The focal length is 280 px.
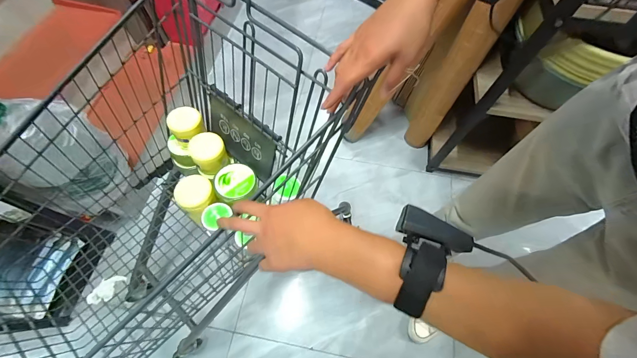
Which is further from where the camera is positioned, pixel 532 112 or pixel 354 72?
pixel 532 112

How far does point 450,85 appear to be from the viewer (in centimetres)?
102.6

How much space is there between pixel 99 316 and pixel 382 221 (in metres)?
0.96

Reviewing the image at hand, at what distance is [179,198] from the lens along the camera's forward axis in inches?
24.12

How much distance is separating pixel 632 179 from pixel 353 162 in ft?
3.19

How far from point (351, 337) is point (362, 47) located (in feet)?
3.34

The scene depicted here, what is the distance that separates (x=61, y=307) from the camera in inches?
24.98

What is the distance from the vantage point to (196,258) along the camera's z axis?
27.89 inches

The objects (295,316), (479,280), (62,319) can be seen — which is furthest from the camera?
(295,316)

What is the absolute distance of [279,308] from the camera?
107.4 cm

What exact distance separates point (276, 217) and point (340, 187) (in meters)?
0.95

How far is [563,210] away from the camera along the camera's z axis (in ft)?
1.75

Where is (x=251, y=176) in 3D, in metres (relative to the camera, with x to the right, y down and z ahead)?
(-0.160, -0.005, 0.661)

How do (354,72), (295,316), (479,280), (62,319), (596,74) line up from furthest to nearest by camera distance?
(295,316), (596,74), (62,319), (354,72), (479,280)

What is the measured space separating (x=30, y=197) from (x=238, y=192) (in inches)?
17.79

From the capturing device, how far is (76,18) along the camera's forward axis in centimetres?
112.4

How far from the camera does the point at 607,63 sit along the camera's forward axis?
25.97 inches

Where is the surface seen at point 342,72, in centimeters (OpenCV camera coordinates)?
(3.3, -14.6, 38.1)

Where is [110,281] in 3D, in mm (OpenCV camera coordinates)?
(-484, 237, 646)

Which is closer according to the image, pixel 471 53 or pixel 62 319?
pixel 62 319

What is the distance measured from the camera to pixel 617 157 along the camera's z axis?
0.39 meters

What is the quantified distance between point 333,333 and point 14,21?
1.75 m

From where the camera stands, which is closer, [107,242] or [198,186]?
[198,186]
